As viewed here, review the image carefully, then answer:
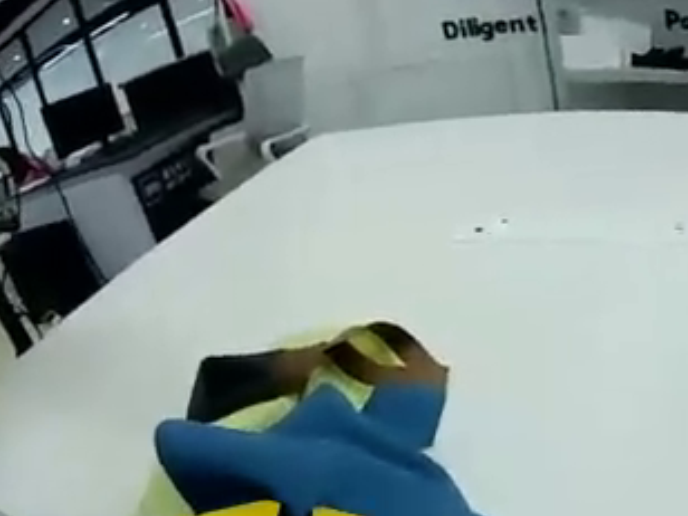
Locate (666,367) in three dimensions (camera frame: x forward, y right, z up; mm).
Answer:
(260, 222, -68)

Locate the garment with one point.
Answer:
[316, 459]

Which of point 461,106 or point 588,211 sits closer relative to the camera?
point 588,211

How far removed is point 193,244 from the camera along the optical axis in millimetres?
662

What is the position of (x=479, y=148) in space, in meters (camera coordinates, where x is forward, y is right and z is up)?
(0.780, 0.235, 0.189)

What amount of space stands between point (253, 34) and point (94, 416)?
8.304ft

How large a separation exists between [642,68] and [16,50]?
5.468 meters

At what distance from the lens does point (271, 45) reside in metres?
2.453

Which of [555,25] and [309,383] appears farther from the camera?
[555,25]

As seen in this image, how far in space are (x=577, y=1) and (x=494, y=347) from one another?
250.0cm

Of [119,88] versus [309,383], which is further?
[119,88]

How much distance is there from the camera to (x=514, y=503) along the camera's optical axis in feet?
0.687

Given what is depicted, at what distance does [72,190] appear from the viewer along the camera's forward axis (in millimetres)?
2086

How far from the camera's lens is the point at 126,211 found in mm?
2045

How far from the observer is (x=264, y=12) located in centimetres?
237.0

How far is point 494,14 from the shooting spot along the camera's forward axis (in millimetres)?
2232

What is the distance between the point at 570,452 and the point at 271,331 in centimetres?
26.8

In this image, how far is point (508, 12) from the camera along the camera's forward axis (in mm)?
2201
